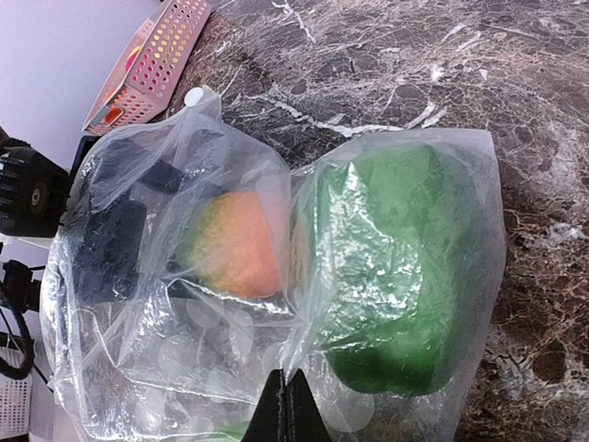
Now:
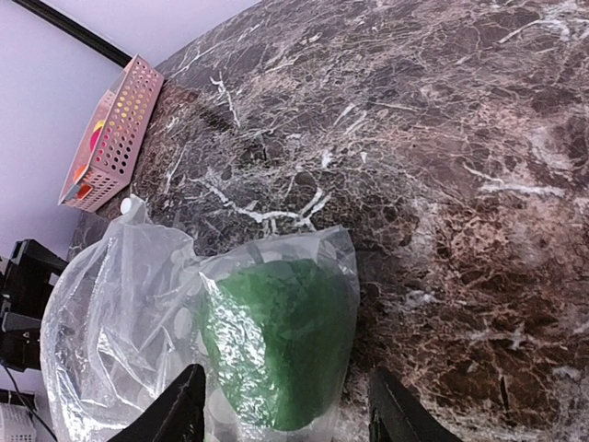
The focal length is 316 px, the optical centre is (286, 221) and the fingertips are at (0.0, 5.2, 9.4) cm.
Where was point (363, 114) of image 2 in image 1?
[476, 34]
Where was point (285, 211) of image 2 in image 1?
[385, 124]
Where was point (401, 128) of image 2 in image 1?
[525, 52]
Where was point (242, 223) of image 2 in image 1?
[323, 138]
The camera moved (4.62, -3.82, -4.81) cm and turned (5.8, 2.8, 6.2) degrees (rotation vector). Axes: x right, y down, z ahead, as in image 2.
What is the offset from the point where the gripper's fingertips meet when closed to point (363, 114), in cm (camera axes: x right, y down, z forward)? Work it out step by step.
In image 1: (476, 34)
Lens distortion: too large to triangulate
Depth ≈ 22.0 cm
Right of the camera ≈ 5.7 cm
Down from the camera ≈ -7.9 cm
Offset = (right, down, depth) - fingertips = (5.7, -7.9, 22.0) - (0.0, 5.2, 9.4) = (5.7, -13.1, 12.6) cm
Would the fingertips close on that exact spot? no
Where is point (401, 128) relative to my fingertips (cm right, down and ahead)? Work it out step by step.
In image 1: (525, 52)
Lens distortion: too large to triangulate
Depth ≈ 19.5 cm
Right of the camera ≈ 7.7 cm
Down from the camera ≈ -6.2 cm
Offset = (right, down, depth) - fingertips = (7.7, -6.2, 19.5) - (0.0, 5.2, 9.4) = (7.7, -11.4, 10.1) cm
Would the fingertips close on that exact spot? no
